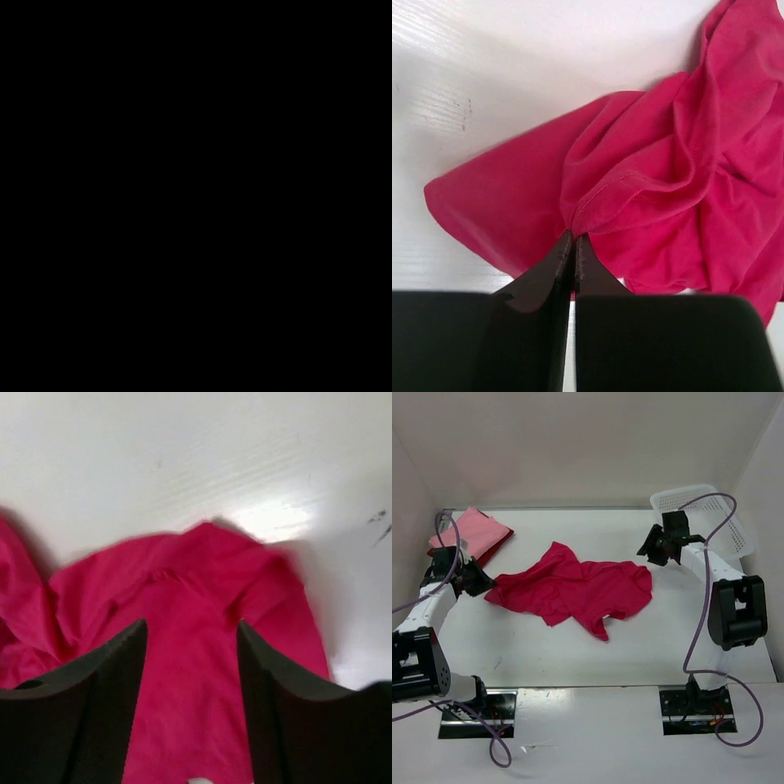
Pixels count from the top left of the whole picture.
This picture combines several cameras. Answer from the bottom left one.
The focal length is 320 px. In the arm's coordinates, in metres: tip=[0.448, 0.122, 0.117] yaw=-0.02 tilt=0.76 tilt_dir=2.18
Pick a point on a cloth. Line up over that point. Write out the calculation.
Cloth: pixel (180, 596)
Going straight down, the gripper lands at: (256, 583)
Gap right in the image ≈ -0.064 m
Gap up in the image ≈ -0.020 m
Image right, in the arm's axes = (cos(yaw), sin(yaw)) = (cos(-0.02), sin(-0.02)) = (1.000, -0.020)
Image up, in the arm's axes = (-sin(yaw), cos(yaw)) = (0.020, 1.000)
Move = gap right · image right + gap up · image up = -0.064 · (1.000, -0.020) + (-0.020) · (0.020, 1.000) = (-0.064, -0.019) m
Target = tip + move = (0.448, 0.122) + (-0.064, -0.019) = (0.384, 0.103) m
Length of the move = √((-0.064)² + (-0.019)²) = 0.067 m
Lined up before the move (within 0.02 m)? 0.067 ≥ 0.02, so no
